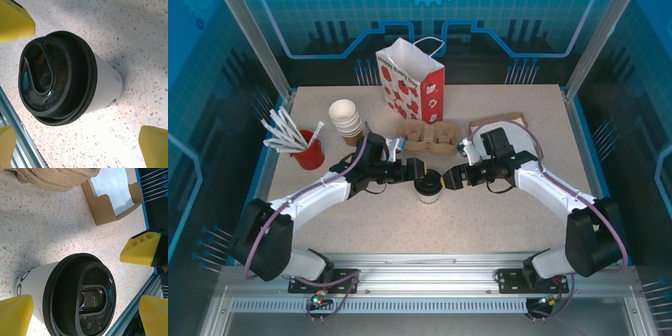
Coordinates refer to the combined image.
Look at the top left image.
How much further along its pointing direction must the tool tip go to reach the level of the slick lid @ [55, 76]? 4.0 cm or so.
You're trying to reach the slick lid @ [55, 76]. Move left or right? Going by the photo, left.
